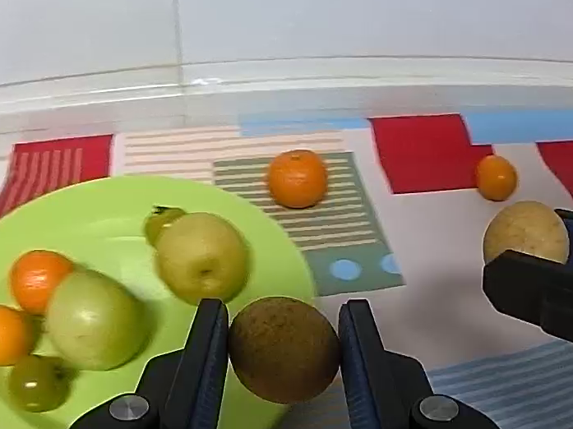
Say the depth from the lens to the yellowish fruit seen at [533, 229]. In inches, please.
5.3 in.
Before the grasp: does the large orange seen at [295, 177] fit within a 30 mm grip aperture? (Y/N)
N.
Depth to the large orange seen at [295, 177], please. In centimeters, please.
33.1 cm.
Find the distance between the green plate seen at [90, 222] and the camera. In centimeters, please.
31.1 cm.
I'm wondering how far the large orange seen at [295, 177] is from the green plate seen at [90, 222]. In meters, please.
0.138 m.
